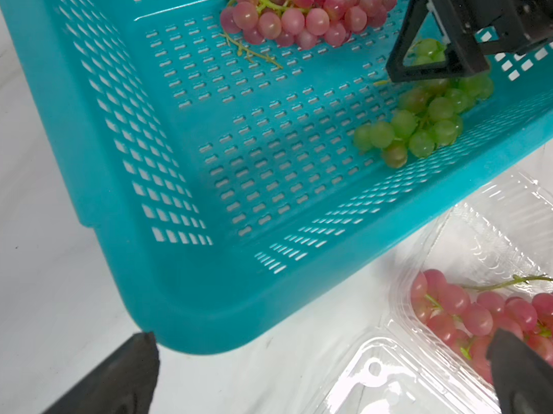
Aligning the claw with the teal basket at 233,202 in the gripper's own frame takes 64 mm left and 43 mm down.
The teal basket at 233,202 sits 156 mm from the gripper's fingertips.
